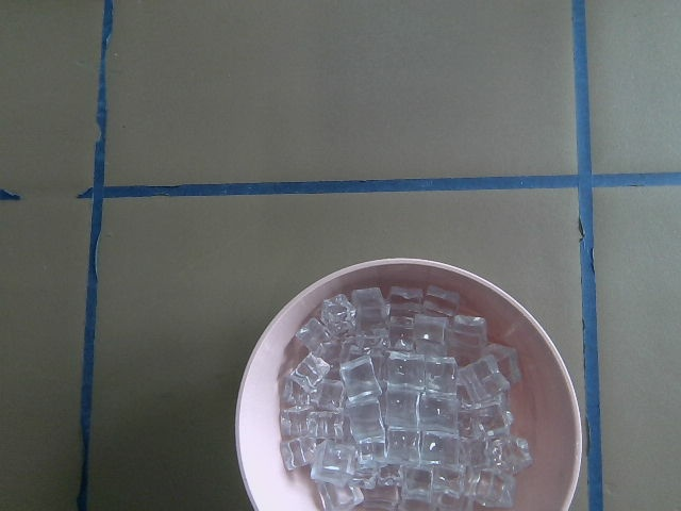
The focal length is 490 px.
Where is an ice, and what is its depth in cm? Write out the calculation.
Location: (299, 449)
Edges: (282, 456), (314, 449)
Size in the image = sqrt((314 - 282)^2 + (456 - 449)^2) = 33 px
Physical size: about 2.2 cm
Distance = focal length * physical size / size in the image = 490 * 2.2 / 33 = 32.7 cm
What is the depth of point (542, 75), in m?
0.393
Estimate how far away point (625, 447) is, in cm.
36.4
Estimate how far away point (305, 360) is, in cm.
34.4
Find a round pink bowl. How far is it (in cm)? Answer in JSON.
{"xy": [545, 409], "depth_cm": 31.3}
